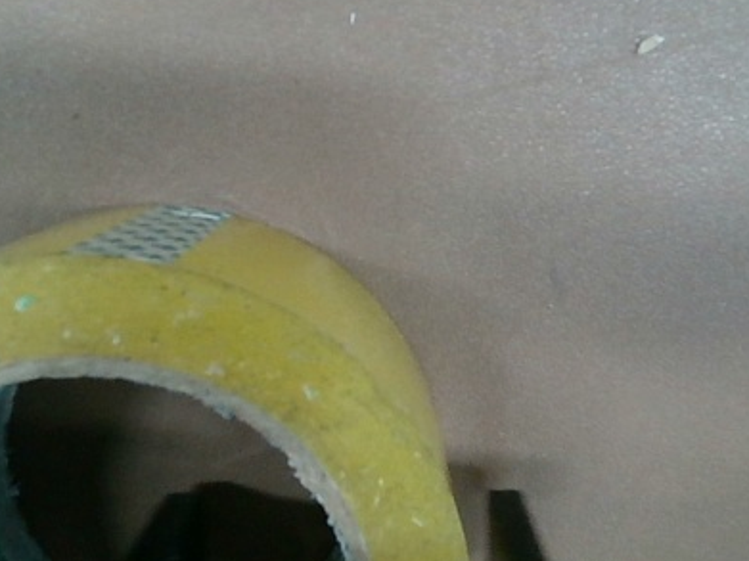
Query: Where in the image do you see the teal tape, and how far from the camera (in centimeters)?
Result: The camera can't see the teal tape from here.
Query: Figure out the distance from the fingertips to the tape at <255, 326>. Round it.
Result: ~8 cm
